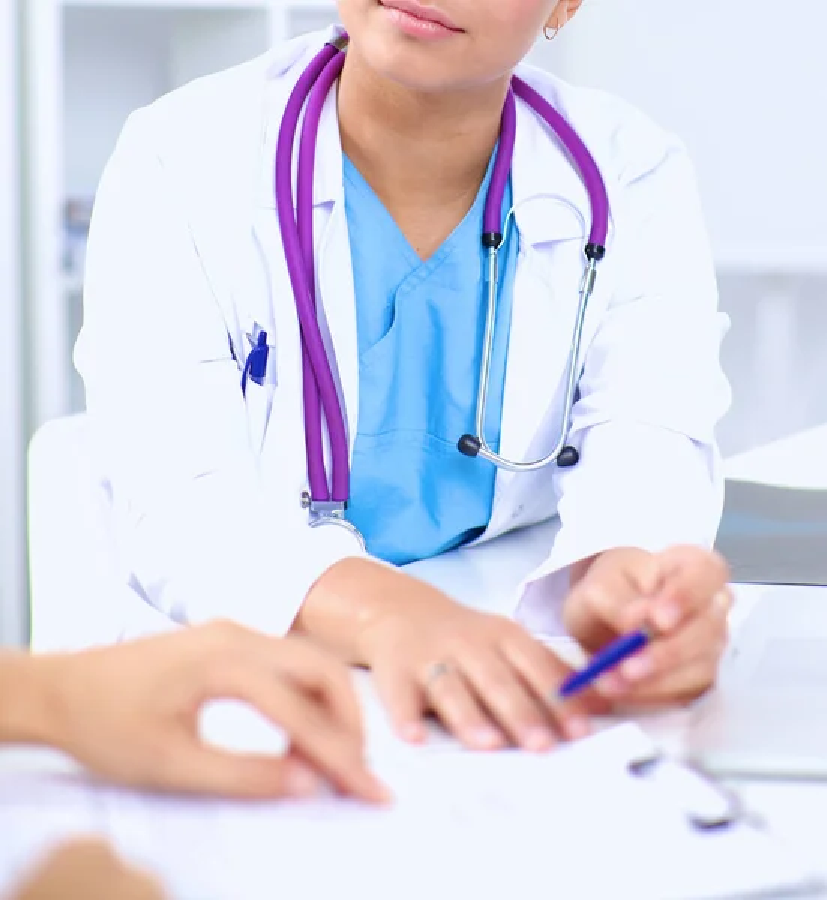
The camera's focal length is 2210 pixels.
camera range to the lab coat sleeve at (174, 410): 1.57 m
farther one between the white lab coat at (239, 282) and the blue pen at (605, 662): the white lab coat
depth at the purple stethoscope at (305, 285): 1.66 m
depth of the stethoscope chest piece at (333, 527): 1.64 m
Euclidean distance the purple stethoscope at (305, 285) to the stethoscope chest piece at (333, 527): 0.18 m
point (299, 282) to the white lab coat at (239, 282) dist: 0.05 m
